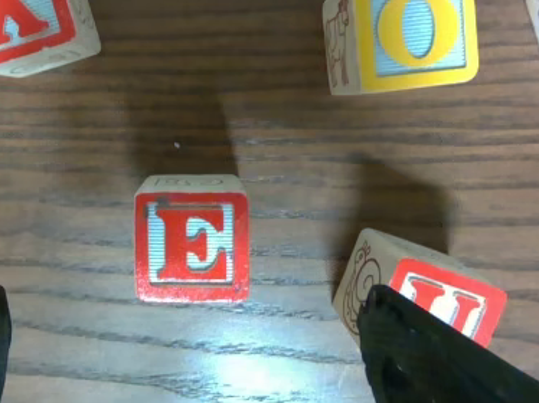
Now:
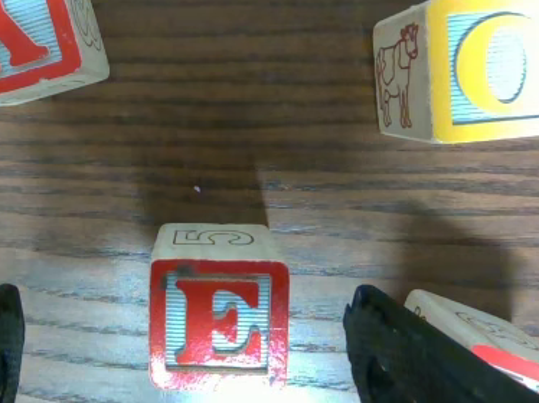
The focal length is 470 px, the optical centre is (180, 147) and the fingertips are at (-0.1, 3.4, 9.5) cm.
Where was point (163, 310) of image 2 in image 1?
[146, 235]
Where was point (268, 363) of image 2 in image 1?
[233, 278]
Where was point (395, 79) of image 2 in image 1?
[337, 46]
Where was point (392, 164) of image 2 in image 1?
[343, 121]
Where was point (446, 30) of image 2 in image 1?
[368, 0]
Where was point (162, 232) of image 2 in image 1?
[147, 180]
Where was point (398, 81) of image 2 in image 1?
[339, 46]
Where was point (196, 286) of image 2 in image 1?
[172, 214]
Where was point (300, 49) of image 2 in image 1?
[261, 25]
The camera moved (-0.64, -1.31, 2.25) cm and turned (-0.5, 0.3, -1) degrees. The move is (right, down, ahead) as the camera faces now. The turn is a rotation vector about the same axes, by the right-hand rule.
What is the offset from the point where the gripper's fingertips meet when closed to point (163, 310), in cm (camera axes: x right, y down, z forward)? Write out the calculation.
Match in image 1: (146, 235)
Lens distortion: small
Corrected for the turn = (146, 235) rotated by (0.5, -0.3, 1) degrees = (142, 230)
Parallax in y = 230 − 310 = -80 px
Pixels from centre = 230 − 147 = 83 px
Depth = (focal length × move down − pixels from centre × move ahead) / parallax = (470 × (-1.31) − 83 × 2.25) / (-80) = (-615.7 − 186.75) / (-80) = -802.45 / (-80) = 10.0 cm
Right of the camera = (x − centre x) × depth / focal length = (163 − 180) × 10.0 / 470 = -0.4 cm
Down from the camera = (y − centre y) × depth / focal length = (310 − 147) × 10.0 / 470 = 3.5 cm
From the fingertips = (right, down, depth) − fingertips = (-0.4, 3.5, 10.0) − (-0.1, 3.4, 9.5) = (-0.3, 0.1, 0.5) cm
Would the fingertips close on that exact spot? yes
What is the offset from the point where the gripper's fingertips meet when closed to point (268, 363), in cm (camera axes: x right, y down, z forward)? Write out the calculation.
Match in image 1: (233, 278)
Lens distortion: small
Corrected for the turn = (233, 278) rotated by (0.5, -0.3, 1) degrees = (228, 274)
Parallax in y = 274 − 363 = -89 px
Pixels from centre = 274 − 147 = 127 px
Depth = (focal length × move down − pixels from centre × move ahead) / parallax = (470 × (-1.31) − 127 × 2.25) / (-89) = (-615.7 − 285.75) / (-89) = -901.45 / (-89) = 10.1 cm
Right of the camera = (x − centre x) × depth / focal length = (268 − 180) × 10.1 / 470 = 1.9 cm
Down from the camera = (y − centre y) × depth / focal length = (363 − 147) × 10.1 / 470 = 4.6 cm
From the fingertips = (right, down, depth) − fingertips = (1.9, 4.6, 10.1) − (-0.1, 3.4, 9.5) = (2.0, 1.2, 0.6) cm
Would the fingertips close on that exact spot? maybe
